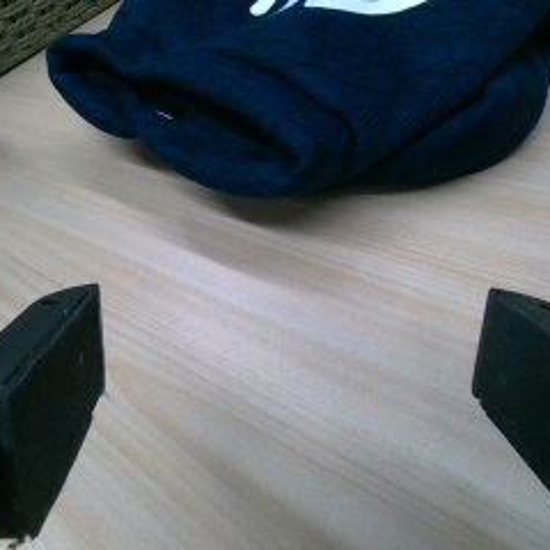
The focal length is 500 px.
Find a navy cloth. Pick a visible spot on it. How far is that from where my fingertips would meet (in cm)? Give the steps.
Where the fingertips would meet: at (279, 303), depth: about 11.2 cm
Navy cloth: at (310, 97), depth: about 16.9 cm
Forward = object depth - fingertip depth = 16.9 - 11.2 = 5.7 cm
Right of the fingertips: about 1.5 cm
Down from the fingertips: about -6.7 cm
Distance = sqrt(forward^2 + right^2 + down^2) = sqrt(5.7^2 + 1.5^2 + (-6.7)^2) = 8.9 cm
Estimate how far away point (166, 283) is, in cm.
18.2
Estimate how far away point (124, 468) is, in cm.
13.8
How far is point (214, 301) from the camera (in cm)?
17.0
